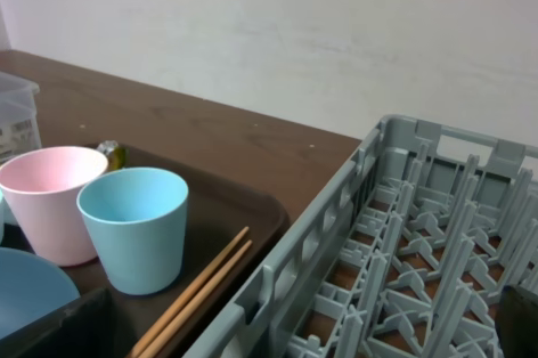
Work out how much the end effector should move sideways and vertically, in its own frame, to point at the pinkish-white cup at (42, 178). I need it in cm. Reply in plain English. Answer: Aligning the claw with the pinkish-white cup at (42, 178) in the end effector's frame takes 22.8 centimetres to the left and 5.4 centimetres down.
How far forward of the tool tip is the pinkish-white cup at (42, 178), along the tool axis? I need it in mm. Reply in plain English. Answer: In the gripper's forward direction, the gap from the tips to the pinkish-white cup at (42, 178) measures 213 millimetres.
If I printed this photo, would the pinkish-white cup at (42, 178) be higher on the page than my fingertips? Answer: Yes.
